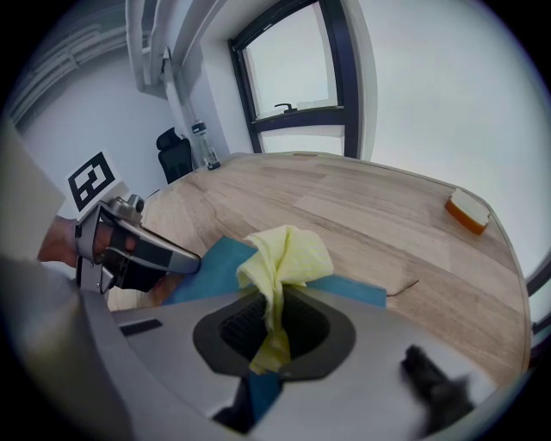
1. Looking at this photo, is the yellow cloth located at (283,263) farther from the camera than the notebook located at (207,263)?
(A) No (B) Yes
A
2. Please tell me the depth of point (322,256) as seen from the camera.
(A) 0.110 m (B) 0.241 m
A
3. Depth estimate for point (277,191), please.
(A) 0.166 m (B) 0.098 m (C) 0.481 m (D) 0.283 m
D
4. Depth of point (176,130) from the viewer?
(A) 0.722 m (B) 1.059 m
B
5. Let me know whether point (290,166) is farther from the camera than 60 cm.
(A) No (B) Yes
A
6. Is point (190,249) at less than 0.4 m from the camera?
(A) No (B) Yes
B
